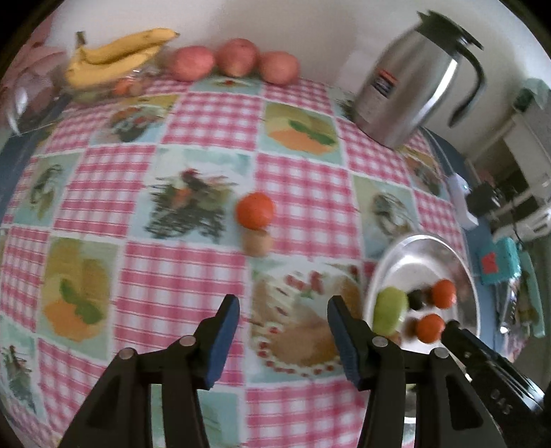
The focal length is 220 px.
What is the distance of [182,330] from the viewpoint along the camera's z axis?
6.16 inches

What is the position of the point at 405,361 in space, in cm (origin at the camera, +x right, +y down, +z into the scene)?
(5.0, 5.2, 6.0)

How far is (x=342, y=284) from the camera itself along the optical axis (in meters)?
0.21

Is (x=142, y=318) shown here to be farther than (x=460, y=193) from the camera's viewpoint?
No

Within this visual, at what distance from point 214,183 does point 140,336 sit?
0.17 m

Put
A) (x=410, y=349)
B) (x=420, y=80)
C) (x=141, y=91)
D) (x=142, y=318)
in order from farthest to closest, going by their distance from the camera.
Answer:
(x=141, y=91) > (x=420, y=80) > (x=410, y=349) > (x=142, y=318)

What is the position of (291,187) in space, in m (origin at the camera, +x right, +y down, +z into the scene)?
(0.018, -0.041, 0.241)

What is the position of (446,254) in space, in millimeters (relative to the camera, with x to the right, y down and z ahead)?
(236, 37, 230)

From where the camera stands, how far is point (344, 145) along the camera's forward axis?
0.29m

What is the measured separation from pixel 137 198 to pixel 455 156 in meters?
0.72

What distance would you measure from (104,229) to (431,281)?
1.320ft

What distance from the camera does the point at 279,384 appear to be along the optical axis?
0.500 feet

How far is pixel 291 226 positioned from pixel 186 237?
0.10 m

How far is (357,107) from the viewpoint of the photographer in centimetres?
32.1

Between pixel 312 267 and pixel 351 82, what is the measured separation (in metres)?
0.41

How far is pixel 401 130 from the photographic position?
297 millimetres

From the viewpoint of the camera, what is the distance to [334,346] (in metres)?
0.18

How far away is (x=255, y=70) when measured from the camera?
334 mm

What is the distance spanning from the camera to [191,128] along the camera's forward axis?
0.813 ft

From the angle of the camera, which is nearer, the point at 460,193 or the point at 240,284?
the point at 240,284

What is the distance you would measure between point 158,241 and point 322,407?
224 millimetres

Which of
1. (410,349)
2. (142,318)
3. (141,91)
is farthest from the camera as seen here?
(141,91)
